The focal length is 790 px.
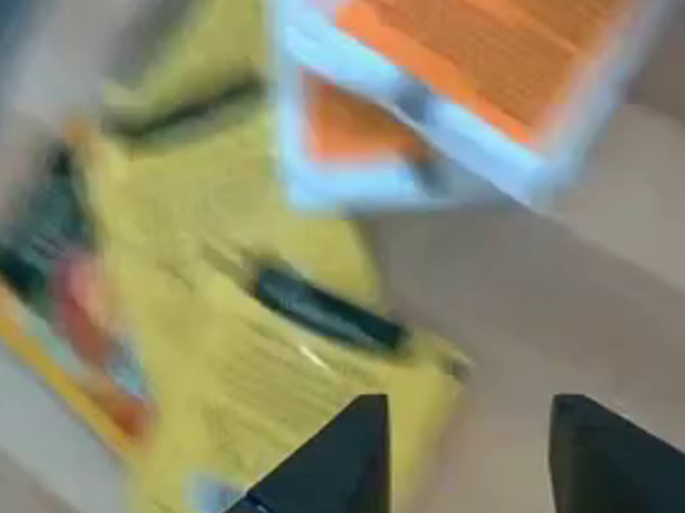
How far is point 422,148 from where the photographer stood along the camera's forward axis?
17.5cm

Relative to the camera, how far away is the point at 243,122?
193 millimetres

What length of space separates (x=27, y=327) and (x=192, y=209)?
0.07 metres

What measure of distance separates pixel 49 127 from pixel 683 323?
0.17 meters

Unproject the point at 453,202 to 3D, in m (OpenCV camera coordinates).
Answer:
(0.026, -0.012, 0.182)

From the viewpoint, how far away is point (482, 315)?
181 mm

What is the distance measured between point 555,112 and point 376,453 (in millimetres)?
100

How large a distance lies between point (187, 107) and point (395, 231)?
0.196 ft

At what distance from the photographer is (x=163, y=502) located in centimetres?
19.8

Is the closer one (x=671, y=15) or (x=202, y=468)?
(x=671, y=15)

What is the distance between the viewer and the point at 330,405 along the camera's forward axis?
18.3 centimetres

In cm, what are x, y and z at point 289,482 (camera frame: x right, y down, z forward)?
(-0.5, 2.2, 7.7)

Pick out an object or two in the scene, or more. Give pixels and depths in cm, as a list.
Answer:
- yellow sachets (248, 359): 18.8 cm

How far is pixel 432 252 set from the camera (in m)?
0.18

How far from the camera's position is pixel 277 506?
0.07 m

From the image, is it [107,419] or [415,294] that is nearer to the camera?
[415,294]

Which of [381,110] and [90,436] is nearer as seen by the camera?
[381,110]

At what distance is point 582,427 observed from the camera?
0.09 meters
